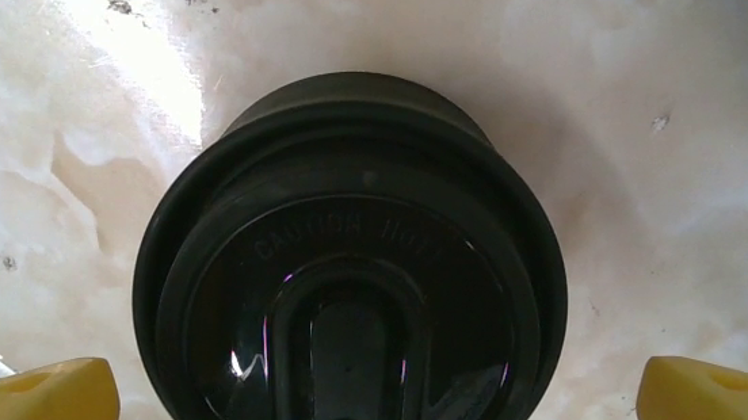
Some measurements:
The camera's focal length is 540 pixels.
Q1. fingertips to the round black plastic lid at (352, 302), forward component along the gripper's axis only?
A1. It's 7 mm.

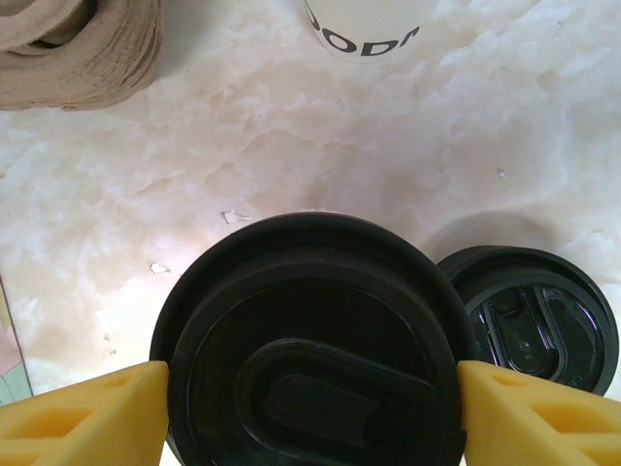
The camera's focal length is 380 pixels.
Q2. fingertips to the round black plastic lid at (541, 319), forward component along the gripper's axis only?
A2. It's 65 mm.

